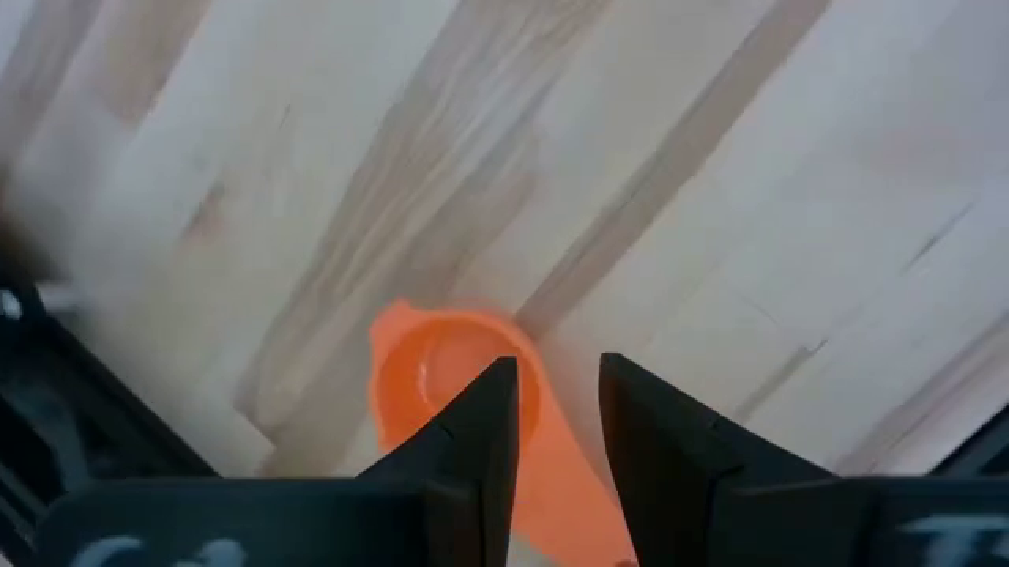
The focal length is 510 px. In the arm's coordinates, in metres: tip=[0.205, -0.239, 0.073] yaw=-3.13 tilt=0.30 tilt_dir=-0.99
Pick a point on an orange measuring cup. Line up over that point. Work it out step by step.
Orange measuring cup: at (435, 347)
Where the gripper would land: (576, 309)
Gap right in the picture ≈ -0.058 m
Gap up in the picture ≈ -0.015 m
Picture right, in the arm's axes = (cos(yaw), sin(yaw)) = (cos(-3.13), sin(-3.13)) = (-1.000, -0.012)
Picture up, in the arm's axes = (-sin(yaw), cos(yaw)) = (0.012, -1.000)
Move = gap right × picture right + gap up × picture up = -0.058 × (-1.000, -0.012) + (-0.015) × (0.012, -1.000) = (0.058, 0.016) m
Goal = tip + move = (0.205, -0.239) + (0.058, 0.016) = (0.263, -0.223) m
Distance to move = √(0.058² + 0.016²) = 0.060 m
Lined up to begin with (within 0.02 m)? 0.060 ≥ 0.02, so no
